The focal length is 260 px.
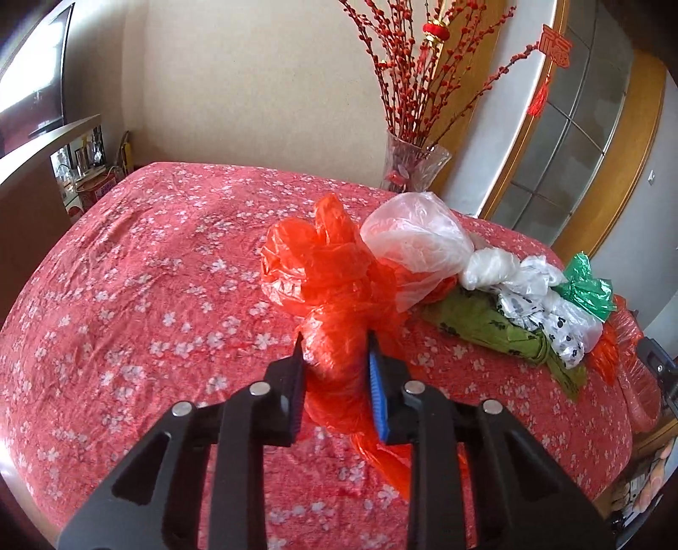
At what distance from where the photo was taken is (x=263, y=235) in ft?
0.70

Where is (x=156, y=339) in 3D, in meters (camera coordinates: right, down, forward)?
(-0.109, 0.038, 0.127)

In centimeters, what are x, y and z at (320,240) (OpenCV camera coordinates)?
(-0.8, -1.7, 12.2)

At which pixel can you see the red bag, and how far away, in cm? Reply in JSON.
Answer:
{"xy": [321, 270], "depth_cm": 11.3}

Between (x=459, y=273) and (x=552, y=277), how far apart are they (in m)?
0.08

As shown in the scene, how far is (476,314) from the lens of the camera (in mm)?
182

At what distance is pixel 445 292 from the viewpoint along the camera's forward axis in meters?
0.18

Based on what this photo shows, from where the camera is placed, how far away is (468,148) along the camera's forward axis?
2.320 ft

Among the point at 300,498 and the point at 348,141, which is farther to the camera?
the point at 348,141

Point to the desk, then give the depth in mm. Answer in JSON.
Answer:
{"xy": [126, 275], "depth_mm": 150}

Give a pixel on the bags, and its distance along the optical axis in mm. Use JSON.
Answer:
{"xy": [423, 270], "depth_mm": 166}

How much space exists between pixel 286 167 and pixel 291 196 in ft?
1.94

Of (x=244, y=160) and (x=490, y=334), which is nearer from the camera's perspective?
(x=490, y=334)

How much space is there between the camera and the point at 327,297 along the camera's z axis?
11.4cm

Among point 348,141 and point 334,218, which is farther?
point 348,141

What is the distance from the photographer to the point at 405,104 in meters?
0.36

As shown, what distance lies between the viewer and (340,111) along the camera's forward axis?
64.9 cm

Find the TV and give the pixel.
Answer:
(36, 88)

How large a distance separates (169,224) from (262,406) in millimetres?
203

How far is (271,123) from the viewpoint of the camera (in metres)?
0.67

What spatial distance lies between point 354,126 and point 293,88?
0.22 metres
